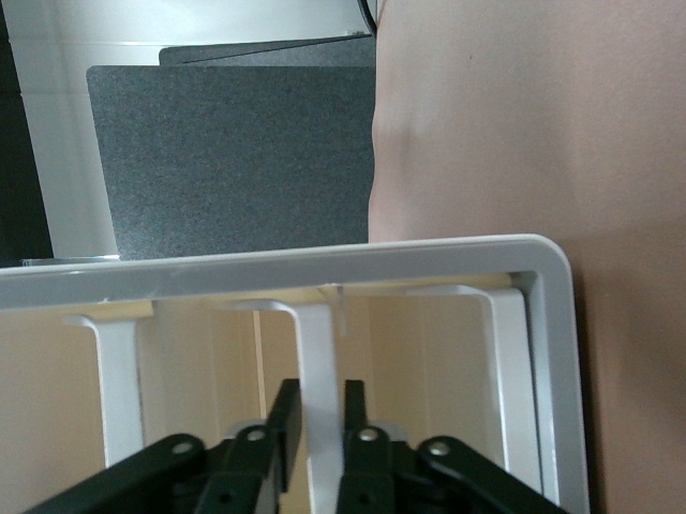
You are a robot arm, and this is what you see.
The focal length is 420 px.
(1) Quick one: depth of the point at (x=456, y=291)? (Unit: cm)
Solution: 14.7 centimetres
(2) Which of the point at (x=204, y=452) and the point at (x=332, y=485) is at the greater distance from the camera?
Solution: The point at (x=332, y=485)
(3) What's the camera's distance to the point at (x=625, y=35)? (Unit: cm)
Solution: 12.3 centimetres
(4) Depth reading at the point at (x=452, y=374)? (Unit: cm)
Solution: 23.9 centimetres
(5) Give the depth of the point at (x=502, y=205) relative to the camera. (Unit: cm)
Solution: 20.2 centimetres
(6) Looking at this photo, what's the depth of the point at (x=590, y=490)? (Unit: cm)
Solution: 14.9 centimetres
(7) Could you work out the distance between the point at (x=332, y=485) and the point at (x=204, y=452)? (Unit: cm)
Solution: 4.6 centimetres
